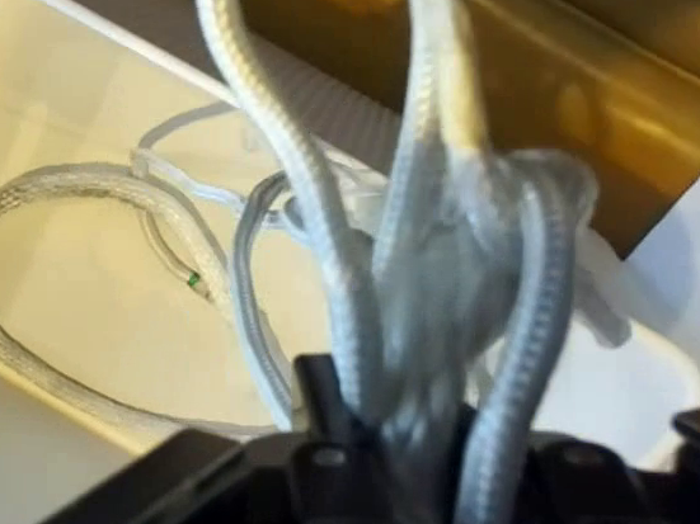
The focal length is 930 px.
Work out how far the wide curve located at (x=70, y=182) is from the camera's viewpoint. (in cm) 52.3 cm.
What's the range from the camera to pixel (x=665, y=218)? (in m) 0.487 m.
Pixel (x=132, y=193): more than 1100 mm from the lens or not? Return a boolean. False
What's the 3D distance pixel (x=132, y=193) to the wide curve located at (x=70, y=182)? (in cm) 3.7 cm.
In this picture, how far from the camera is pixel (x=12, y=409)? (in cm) 56.7 cm.
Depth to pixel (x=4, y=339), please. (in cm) 56.8 cm.
